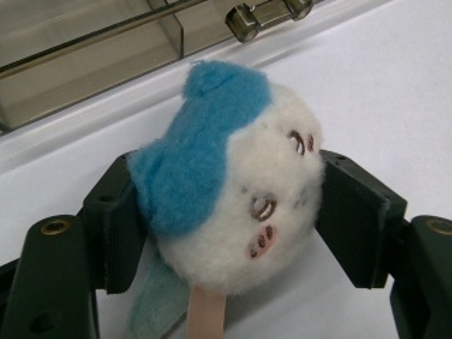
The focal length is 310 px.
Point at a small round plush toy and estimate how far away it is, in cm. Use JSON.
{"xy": [229, 191], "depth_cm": 7.1}
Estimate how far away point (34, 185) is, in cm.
10.8
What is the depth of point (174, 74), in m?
0.12
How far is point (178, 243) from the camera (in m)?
0.08
